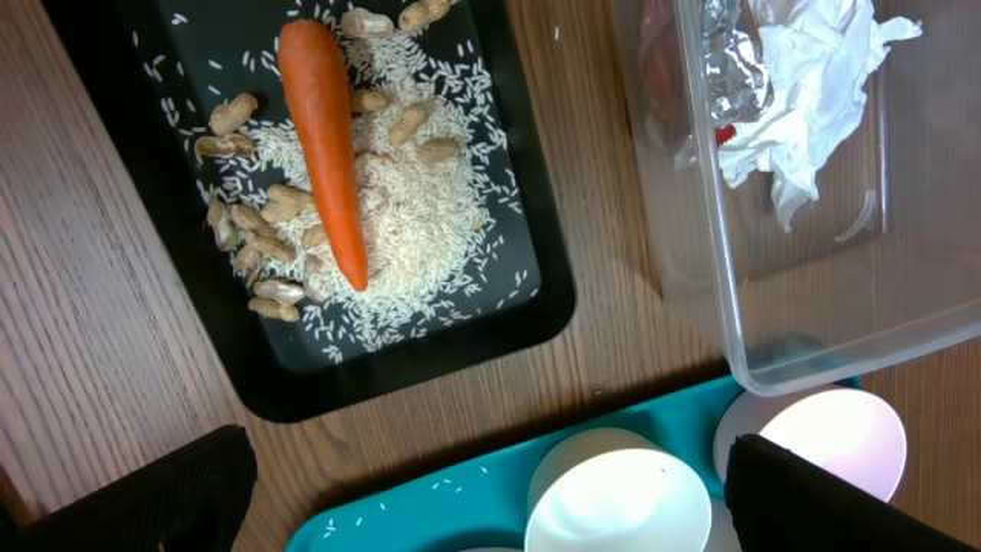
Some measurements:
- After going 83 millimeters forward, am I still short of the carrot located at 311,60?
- yes
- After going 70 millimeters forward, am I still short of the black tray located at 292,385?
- yes
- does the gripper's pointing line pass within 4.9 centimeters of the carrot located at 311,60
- no
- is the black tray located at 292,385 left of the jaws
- yes
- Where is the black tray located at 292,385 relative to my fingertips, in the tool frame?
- left: 117 millimeters, down: 112 millimeters and forward: 162 millimeters
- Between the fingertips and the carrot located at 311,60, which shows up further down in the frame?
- the fingertips
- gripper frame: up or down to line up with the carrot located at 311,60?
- up
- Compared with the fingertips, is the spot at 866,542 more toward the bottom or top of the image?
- bottom
